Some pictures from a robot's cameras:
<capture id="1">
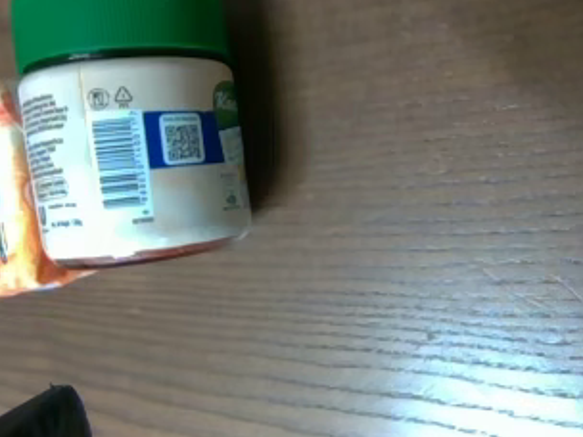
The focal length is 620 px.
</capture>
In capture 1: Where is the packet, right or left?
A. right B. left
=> B. left
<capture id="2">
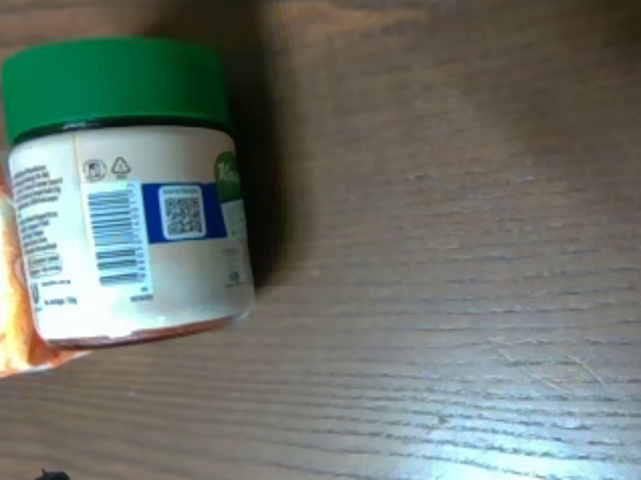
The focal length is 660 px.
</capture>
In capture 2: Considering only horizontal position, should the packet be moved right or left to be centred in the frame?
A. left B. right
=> B. right
